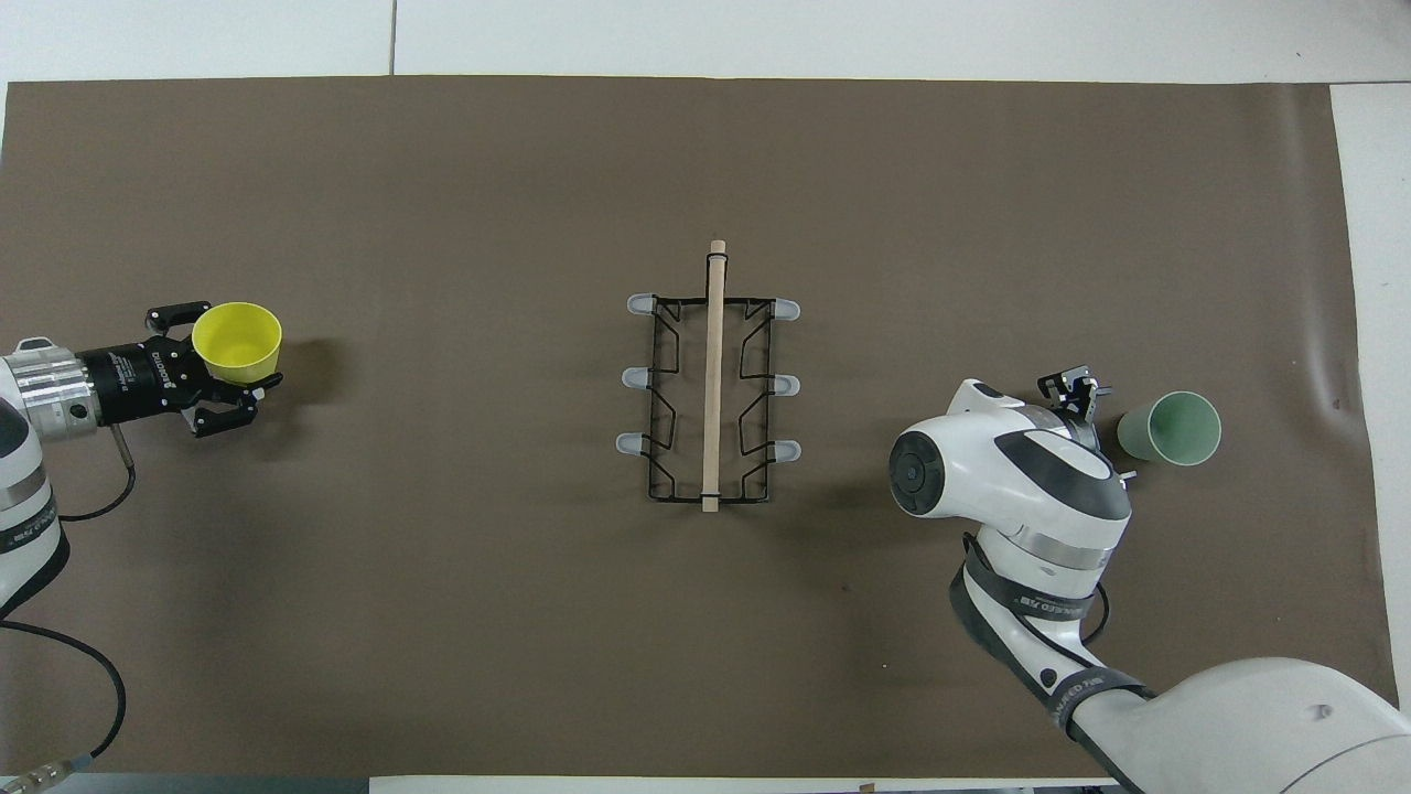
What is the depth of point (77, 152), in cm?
89.6
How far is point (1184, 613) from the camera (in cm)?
83.5
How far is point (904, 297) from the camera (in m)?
0.875
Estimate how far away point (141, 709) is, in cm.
81.5
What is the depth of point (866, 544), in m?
0.841
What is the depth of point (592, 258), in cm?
87.9
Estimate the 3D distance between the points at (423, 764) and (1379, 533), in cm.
108.2
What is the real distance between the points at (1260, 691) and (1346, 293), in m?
0.717
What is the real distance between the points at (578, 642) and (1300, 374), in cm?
86.3
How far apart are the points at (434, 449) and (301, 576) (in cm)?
19.9
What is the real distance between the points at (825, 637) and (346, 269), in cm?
68.7
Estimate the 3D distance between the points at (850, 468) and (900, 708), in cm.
26.3
